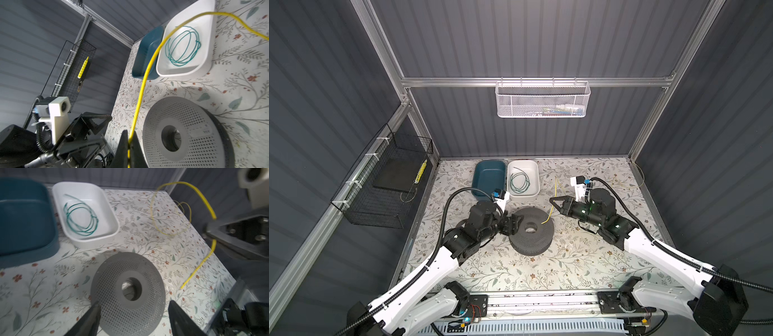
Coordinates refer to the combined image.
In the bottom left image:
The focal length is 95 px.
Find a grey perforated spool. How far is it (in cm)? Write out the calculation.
Pixel: (127, 266)
Edge pixels: (90, 294), (165, 294)
Apparent span = 165 - 90 = 75 px
Real span ≈ 19.6 cm
Depth = focal length · real span / apparent span = 95 · 19.6 / 75 = 24.8 cm
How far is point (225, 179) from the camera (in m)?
0.502
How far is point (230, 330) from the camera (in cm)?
35.4
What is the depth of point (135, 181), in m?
0.590
